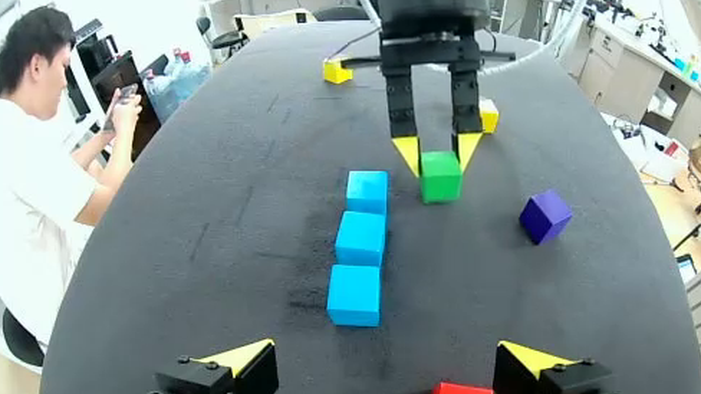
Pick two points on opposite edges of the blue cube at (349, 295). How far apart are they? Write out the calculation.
Actual span ≈ 3.1 cm
Endpoints: (328, 295), (379, 295)
Span in the image = 379 − 328 = 51 px
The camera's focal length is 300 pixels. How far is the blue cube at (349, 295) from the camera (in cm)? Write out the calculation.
Depth = focal length × actual span / span in the image = 300 × 3.1 / 51 = 18.2 cm
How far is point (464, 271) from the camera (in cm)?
22.1
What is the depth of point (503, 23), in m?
2.09
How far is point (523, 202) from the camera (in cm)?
26.2
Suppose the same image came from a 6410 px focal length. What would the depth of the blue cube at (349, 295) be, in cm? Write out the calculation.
Depth = focal length × actual span / span in the image = 6410 × 3.1 / 51 = 389.6 cm
